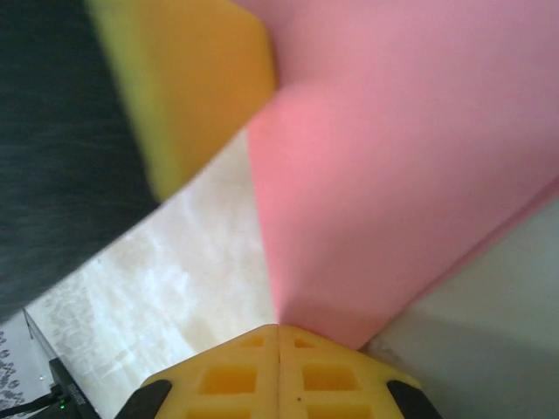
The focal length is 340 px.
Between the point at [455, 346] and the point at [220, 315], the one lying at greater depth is the point at [220, 315].
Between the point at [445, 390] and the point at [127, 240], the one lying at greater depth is the point at [127, 240].
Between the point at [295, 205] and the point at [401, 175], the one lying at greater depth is the point at [295, 205].
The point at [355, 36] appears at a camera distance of 6.4 cm.
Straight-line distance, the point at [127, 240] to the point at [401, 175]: 14.4 cm.
